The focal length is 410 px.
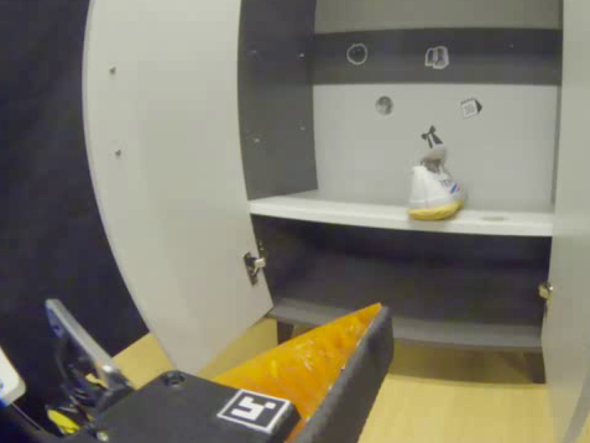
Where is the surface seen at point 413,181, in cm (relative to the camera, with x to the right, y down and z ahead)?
(15.6, -6.0, 49.9)

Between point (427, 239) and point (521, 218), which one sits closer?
point (521, 218)

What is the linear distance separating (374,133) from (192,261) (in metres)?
0.459

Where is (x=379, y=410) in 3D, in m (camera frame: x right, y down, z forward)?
(0.093, 0.342, 0.565)

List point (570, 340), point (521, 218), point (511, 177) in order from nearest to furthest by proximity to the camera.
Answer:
point (570, 340) < point (521, 218) < point (511, 177)

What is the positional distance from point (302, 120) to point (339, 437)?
0.738 m

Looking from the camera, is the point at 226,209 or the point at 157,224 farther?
the point at 226,209

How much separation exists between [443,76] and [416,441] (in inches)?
27.81

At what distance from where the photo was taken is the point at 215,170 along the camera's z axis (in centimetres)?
56.7

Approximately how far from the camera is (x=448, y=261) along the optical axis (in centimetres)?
76.0

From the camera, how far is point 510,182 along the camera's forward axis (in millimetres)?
656

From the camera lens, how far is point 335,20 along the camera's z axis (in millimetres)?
713

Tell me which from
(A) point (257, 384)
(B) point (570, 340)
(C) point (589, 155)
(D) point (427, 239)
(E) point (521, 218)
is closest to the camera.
(A) point (257, 384)

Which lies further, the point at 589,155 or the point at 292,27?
the point at 292,27

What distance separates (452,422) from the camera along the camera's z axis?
50.1 cm

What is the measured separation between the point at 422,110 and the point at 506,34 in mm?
231

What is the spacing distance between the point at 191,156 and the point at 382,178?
424 millimetres

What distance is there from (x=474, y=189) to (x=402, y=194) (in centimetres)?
14.8

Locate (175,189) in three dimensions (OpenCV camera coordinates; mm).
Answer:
(-161, -37, 502)

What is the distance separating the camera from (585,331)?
0.226m

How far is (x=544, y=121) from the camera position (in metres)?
0.575

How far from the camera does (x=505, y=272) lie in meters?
0.671

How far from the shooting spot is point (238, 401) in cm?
9.7
